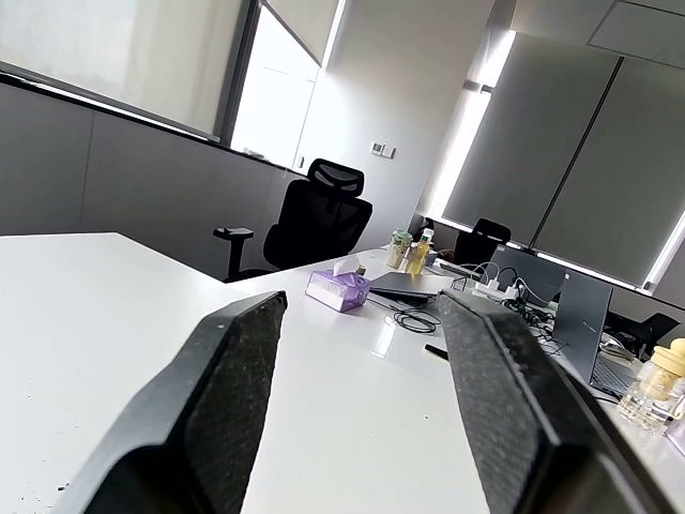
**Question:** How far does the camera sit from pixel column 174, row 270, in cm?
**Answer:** Its depth is about 58.9 cm.

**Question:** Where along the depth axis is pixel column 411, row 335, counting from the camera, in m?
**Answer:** I'd estimate 0.683 m.

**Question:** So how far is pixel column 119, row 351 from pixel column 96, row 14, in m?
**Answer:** It comes to 1.341 m.

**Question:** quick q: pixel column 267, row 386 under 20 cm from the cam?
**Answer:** yes

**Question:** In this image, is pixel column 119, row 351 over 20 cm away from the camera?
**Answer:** yes

